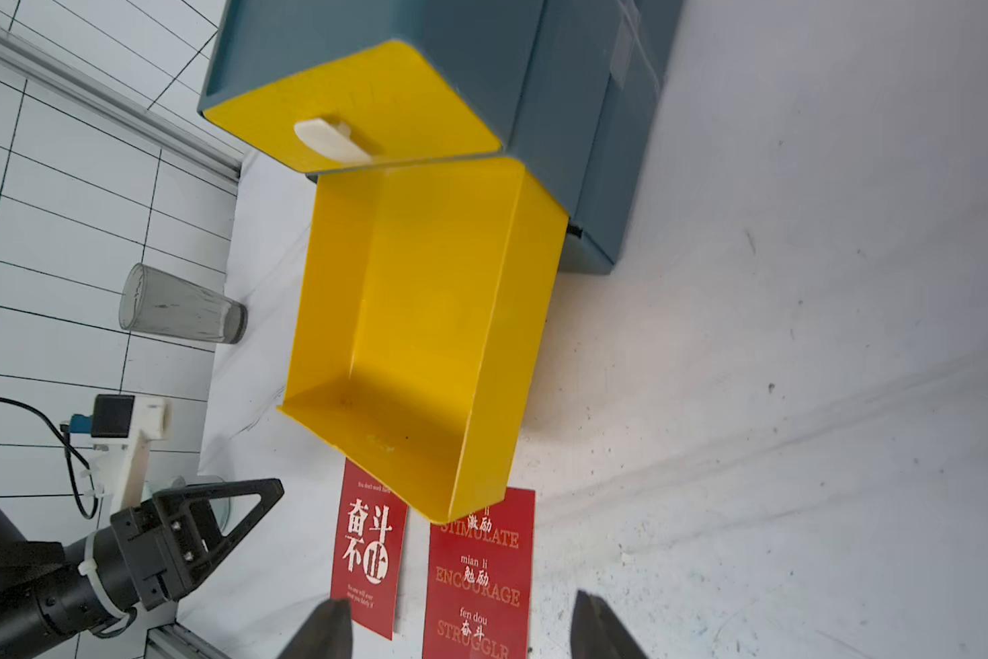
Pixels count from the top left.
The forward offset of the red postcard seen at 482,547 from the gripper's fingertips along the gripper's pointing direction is 198 mm.
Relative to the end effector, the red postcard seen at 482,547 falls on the right.
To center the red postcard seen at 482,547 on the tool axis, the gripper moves 16 mm right and 190 mm down.
